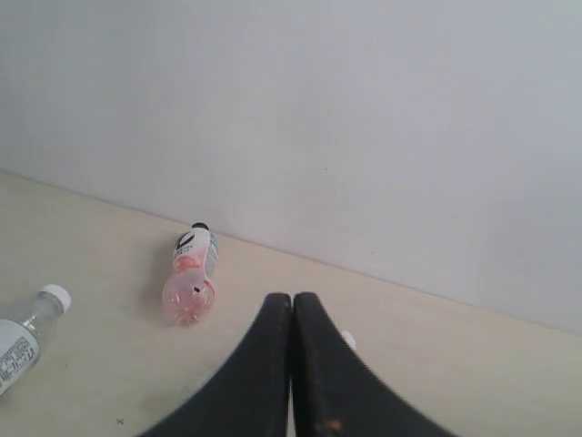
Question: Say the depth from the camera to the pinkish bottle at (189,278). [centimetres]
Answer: 57 centimetres.

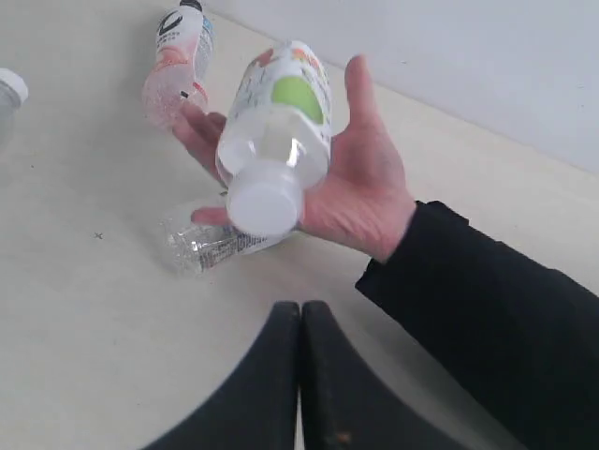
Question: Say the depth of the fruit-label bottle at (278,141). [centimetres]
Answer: 22 centimetres.

